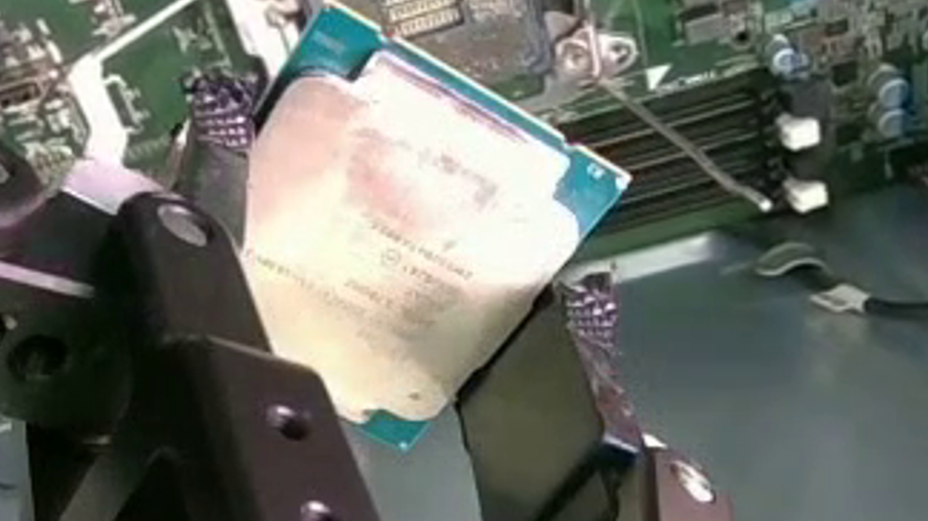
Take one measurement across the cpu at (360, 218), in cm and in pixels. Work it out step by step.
Real span ~ 4.3 cm
Edge pixels: (249, 151), (523, 318)
Span in the image = sqrt((523 - 249)**2 + (318 - 151)**2) = 321 px
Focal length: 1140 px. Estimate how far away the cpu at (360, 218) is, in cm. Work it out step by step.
Distance = focal length * real span / span in the image = 1140 * 4.3 / 321 = 15.3 cm
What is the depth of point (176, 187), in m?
0.13
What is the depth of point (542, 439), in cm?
13.7
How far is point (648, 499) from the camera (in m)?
0.12
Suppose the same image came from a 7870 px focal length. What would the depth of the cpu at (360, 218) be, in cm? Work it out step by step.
Distance = focal length * real span / span in the image = 7870 * 4.3 / 321 = 105.4 cm
